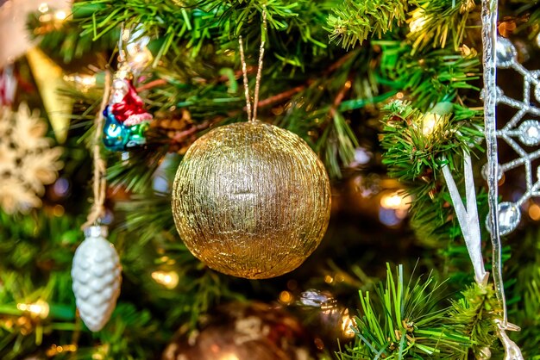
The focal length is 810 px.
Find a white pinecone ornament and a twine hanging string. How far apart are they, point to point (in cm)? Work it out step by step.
White pinecone ornament: at (96, 278), depth ≈ 46.9 cm
Twine hanging string: at (98, 164), depth ≈ 50.0 cm
Gap in the image plane ≈ 6.7 cm
Depth gap = 50.0 - 46.9 = 3.1 cm
Total distance = sqrt(gap in the image plane^2 + depth gap^2) = sqrt(6.7^2 + 3.1^2) = 7.4 cm
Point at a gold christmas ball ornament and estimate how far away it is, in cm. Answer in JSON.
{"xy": [252, 201], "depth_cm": 39.3}
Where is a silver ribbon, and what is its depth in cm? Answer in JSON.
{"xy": [468, 216], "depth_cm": 39.9}
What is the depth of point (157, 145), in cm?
50.5
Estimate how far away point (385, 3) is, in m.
0.389
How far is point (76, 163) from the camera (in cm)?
63.4
